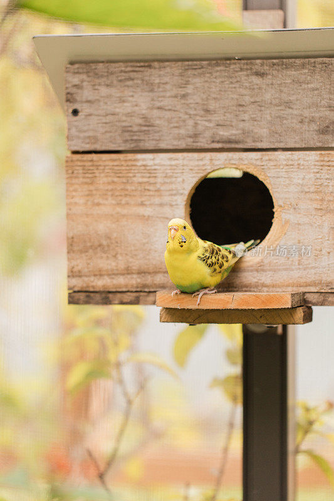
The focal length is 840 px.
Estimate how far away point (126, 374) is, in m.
1.549
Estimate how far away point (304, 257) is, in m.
1.127
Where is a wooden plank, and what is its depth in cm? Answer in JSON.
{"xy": [239, 316], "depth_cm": 107.8}
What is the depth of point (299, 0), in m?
1.408
